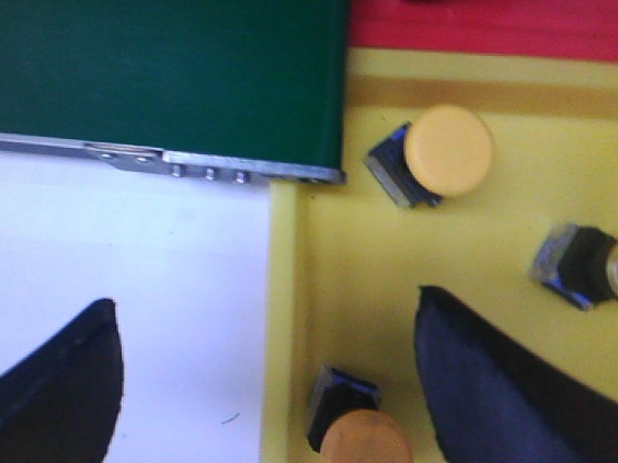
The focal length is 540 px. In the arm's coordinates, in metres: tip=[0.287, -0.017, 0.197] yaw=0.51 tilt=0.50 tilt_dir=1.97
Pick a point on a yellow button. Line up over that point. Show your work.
Yellow button: at (448, 145)
Where the gripper would land: (255, 292)
Gap right in the image ≈ 0.080 m
Gap up in the image ≈ 0.064 m
Image right, in the arm's axes = (cos(yaw), sin(yaw)) = (cos(0.51), sin(0.51)) = (0.873, 0.488)
Image up, in the arm's axes = (-sin(yaw), cos(yaw)) = (-0.488, 0.873)
Move = gap right × image right + gap up × image up = 0.080 × (0.873, 0.488) + 0.064 × (-0.488, 0.873) = (0.039, 0.095) m
New position = tip + move = (0.287, -0.017) + (0.039, 0.095) = (0.326, 0.078) m
Length of the move = √(0.039² + 0.095²) = 0.103 m
Lined up already (within 0.02 m)? 0.103 ≥ 0.02, so no
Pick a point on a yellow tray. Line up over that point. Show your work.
Yellow tray: at (353, 255)
Where the gripper would land: (255, 292)
Gap right in the image ≈ 0.055 m
Gap up in the image ≈ 0.020 m
Image right, in the arm's axes = (cos(yaw), sin(yaw)) = (cos(0.51), sin(0.51)) = (0.873, 0.488)
Image up, in the arm's axes = (-sin(yaw), cos(yaw)) = (-0.488, 0.873)
Move = gap right × image right + gap up × image up = 0.055 × (0.873, 0.488) + 0.020 × (-0.488, 0.873) = (0.038, 0.044) m
New position = tip + move = (0.287, -0.017) + (0.038, 0.044) = (0.325, 0.027) m
Length of the move = √(0.038² + 0.044²) = 0.058 m
Lined up already (within 0.02 m)? 0.058 ≥ 0.02, so no
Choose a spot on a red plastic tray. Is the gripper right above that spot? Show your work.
Red plastic tray: at (568, 19)
Where the gripper would land: (255, 292)
Gap right in the image ≈ 0.183 m
Gap up in the image ≈ 0.153 m
Image right, in the arm's axes = (cos(yaw), sin(yaw)) = (cos(0.51), sin(0.51)) = (0.873, 0.488)
Image up, in the arm's axes = (-sin(yaw), cos(yaw)) = (-0.488, 0.873)
Move = gap right × image right + gap up × image up = 0.183 × (0.873, 0.488) + 0.153 × (-0.488, 0.873) = (0.085, 0.223) m
New position = tip + move = (0.287, -0.017) + (0.085, 0.223) = (0.372, 0.206) m
Length of the move = √(0.085² + 0.223²) = 0.239 m
Lined up (within 0.02 m)? 0.239 ≥ 0.02, so no
